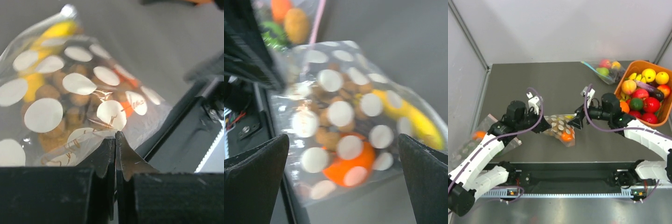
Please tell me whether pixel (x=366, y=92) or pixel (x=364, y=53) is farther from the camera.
pixel (x=364, y=53)
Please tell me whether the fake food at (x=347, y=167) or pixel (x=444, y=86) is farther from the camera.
pixel (x=444, y=86)
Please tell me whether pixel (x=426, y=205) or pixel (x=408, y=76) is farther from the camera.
pixel (x=408, y=76)
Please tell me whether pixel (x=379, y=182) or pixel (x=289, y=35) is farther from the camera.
pixel (x=289, y=35)
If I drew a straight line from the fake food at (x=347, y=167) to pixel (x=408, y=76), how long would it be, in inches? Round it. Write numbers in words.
nine inches
